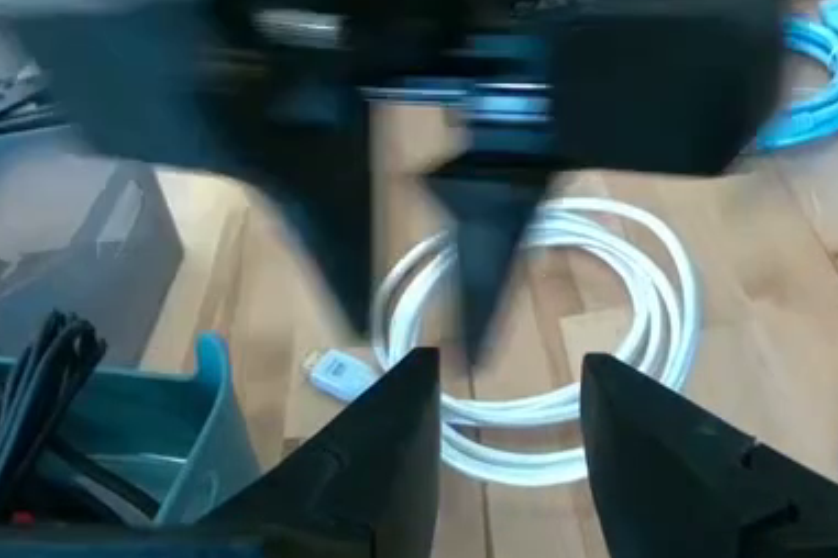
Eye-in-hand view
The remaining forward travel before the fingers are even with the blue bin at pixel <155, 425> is 17.3 centimeters.
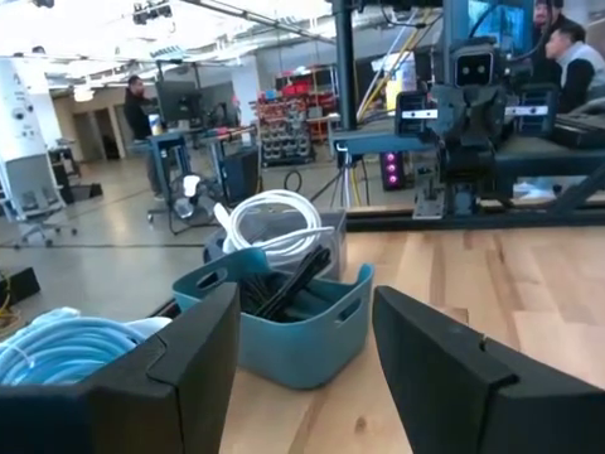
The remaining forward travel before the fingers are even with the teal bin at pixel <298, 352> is 17.9 centimeters.
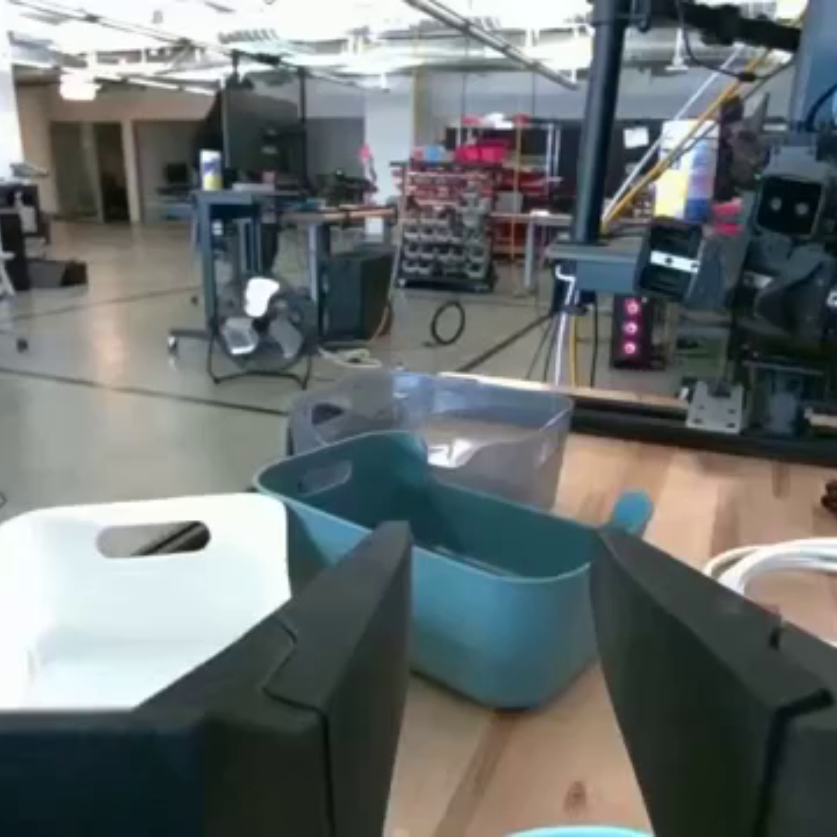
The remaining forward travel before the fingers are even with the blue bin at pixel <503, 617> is 20.4 centimeters.
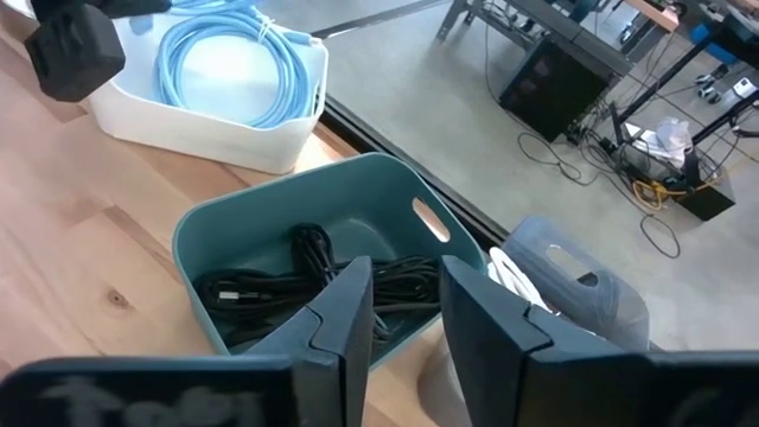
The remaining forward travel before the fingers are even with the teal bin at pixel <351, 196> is 24.8 centimeters.
